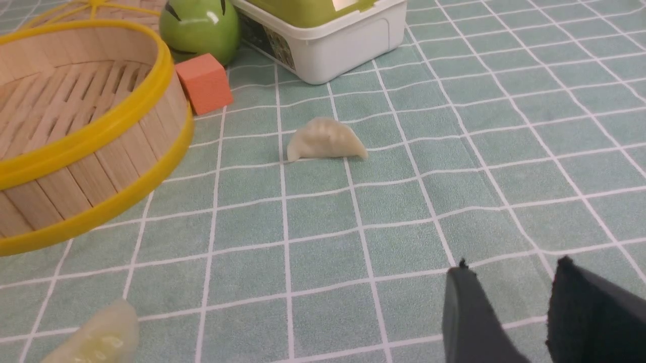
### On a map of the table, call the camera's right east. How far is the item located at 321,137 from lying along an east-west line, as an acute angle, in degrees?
6

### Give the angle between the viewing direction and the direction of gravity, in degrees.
48

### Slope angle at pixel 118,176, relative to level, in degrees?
90

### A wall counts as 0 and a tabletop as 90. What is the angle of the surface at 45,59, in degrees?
4

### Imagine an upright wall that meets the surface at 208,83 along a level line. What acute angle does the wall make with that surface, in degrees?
1

